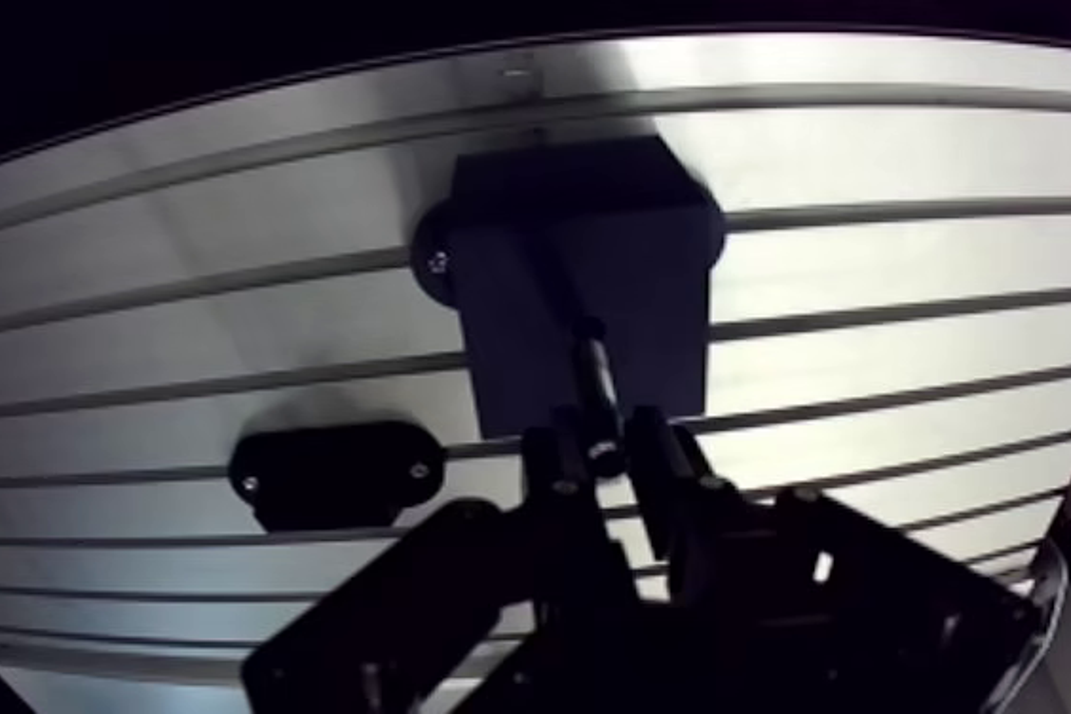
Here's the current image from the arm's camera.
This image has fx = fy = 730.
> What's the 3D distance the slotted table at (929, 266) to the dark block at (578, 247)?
About 18.5 centimetres, straight-line.
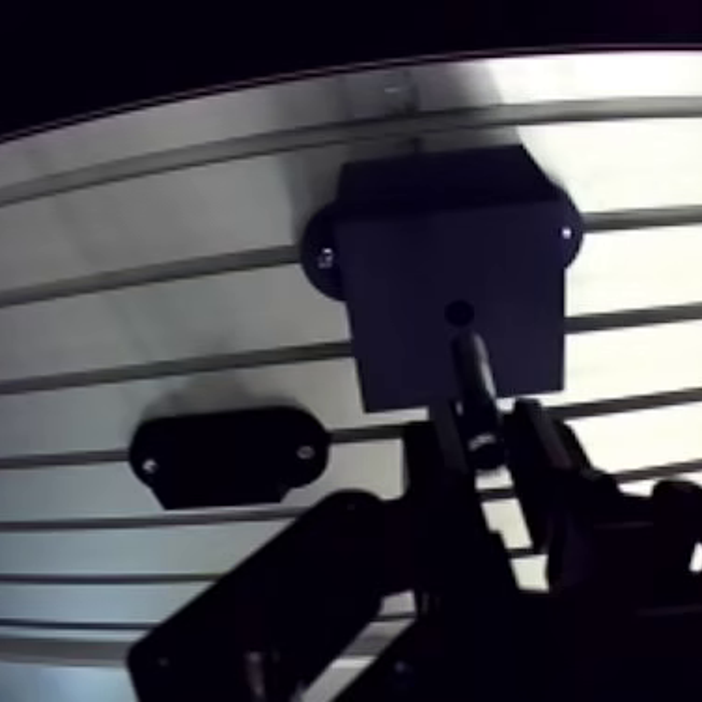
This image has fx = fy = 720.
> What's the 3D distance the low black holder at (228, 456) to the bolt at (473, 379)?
About 18.8 centimetres, straight-line.
